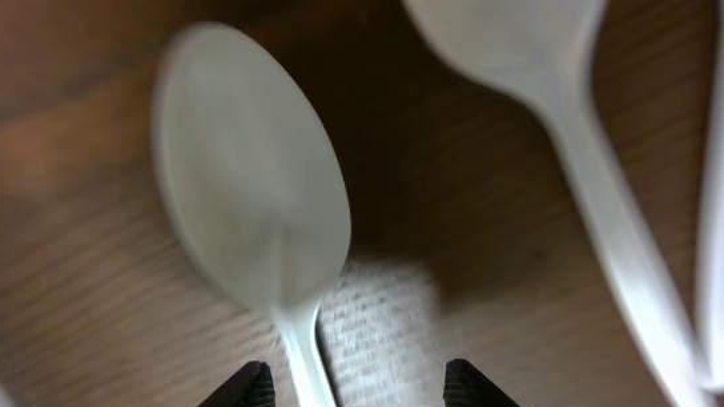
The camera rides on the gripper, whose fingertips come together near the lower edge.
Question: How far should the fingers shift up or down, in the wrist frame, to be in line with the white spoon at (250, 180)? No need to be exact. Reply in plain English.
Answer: Around 41 millimetres up, I think.

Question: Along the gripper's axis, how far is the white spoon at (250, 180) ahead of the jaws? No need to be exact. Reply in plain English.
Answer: It's 25 millimetres.

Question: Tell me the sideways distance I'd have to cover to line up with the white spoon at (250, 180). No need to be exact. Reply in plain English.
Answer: Close to 23 millimetres left.

